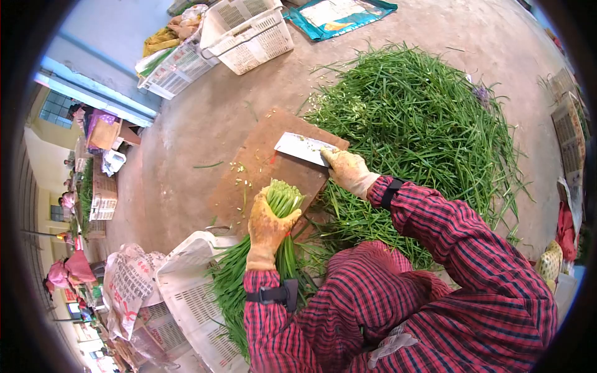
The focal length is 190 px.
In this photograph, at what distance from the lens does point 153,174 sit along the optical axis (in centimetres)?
117.5

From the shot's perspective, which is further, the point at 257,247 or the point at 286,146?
the point at 286,146

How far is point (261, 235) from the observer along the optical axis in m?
0.365

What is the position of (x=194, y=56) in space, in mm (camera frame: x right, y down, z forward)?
(-807, -923, 970)

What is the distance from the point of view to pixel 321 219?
2.589 ft

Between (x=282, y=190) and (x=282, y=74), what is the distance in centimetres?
83.5

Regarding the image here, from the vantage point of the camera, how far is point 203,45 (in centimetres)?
69.6

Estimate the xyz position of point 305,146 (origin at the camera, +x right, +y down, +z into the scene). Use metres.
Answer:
(-0.003, -0.110, 0.545)

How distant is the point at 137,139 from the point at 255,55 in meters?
1.635

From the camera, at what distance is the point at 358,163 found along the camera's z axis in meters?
0.439

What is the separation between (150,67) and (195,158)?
0.793m

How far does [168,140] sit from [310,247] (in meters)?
1.297

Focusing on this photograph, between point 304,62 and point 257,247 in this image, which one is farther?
point 304,62

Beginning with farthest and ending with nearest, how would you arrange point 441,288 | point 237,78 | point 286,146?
1. point 237,78
2. point 286,146
3. point 441,288

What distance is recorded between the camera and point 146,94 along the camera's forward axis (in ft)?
3.320

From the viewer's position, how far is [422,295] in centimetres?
28.5

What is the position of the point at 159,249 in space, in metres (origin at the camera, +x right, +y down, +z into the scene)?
(-1.068, 0.479, 1.030)

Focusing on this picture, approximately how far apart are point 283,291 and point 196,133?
1137 millimetres

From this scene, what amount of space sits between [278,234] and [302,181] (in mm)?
210

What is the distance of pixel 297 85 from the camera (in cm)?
90.3

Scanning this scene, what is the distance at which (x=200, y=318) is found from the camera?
0.656 meters

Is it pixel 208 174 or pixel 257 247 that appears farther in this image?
pixel 208 174

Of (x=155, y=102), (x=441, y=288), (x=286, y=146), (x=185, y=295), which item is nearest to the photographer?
(x=441, y=288)
